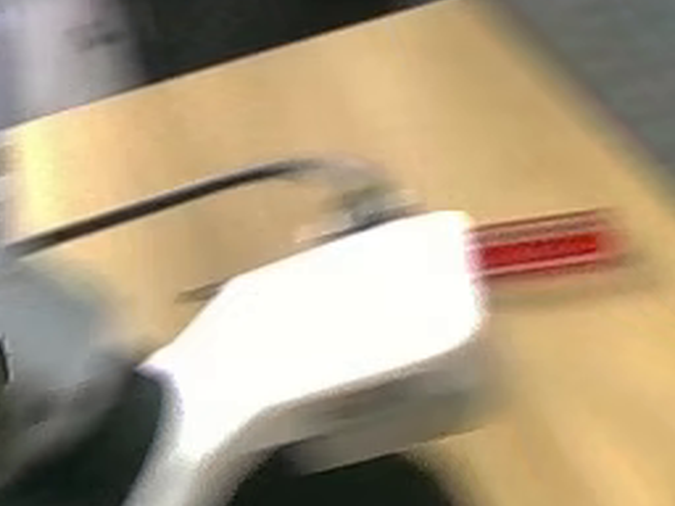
closest between the spot at pixel column 591, row 264 and the spot at pixel column 22, row 351: The spot at pixel column 22, row 351.
range to the spot at pixel column 270, row 496: 9.5 inches.
depth to the spot at pixel column 557, row 494: 14.0 inches.
estimated depth of the spot at pixel column 193, row 415: 9.0 inches.
camera depth of the spot at pixel column 54, row 499: 9.1 inches.
the spot at pixel column 446, row 391 z-depth: 8.4 inches.
est. distance the spot at pixel column 193, row 415 to the spot at pixel column 591, row 264: 9.9 inches.
